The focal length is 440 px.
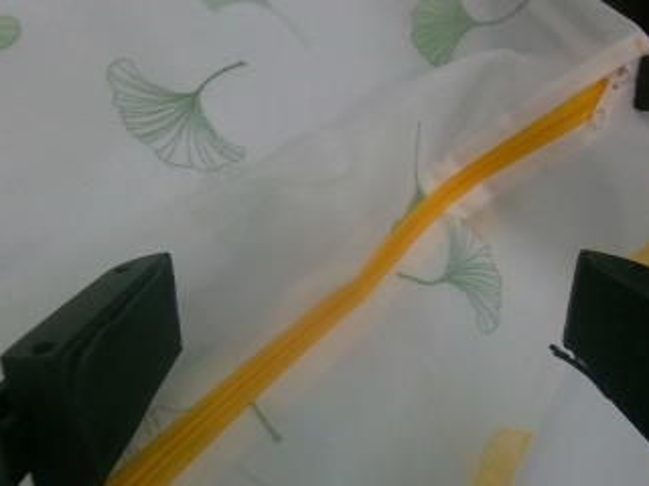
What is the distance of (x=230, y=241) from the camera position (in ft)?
0.505

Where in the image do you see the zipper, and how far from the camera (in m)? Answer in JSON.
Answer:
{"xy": [376, 268], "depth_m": 0.178}

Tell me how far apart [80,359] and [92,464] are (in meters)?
0.015

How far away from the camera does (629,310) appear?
2.96 inches

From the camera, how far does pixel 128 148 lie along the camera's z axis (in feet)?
0.493

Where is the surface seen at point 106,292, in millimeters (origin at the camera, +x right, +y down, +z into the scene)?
(-37, 9, 75)

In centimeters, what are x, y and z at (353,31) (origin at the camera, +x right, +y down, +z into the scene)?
(1.6, -11.4, 23.4)

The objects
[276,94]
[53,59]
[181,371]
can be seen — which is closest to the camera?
[181,371]

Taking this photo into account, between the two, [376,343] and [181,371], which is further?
[376,343]

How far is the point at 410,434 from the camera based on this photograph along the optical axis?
15.7 centimetres

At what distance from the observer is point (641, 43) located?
0.577 feet

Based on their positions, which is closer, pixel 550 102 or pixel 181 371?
pixel 181 371

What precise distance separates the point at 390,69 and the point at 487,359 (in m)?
0.155

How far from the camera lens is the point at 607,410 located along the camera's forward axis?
210 mm

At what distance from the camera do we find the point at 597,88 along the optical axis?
0.615ft

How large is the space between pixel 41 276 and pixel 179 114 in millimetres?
76

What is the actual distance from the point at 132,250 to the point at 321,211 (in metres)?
0.072

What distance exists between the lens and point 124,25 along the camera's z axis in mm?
170
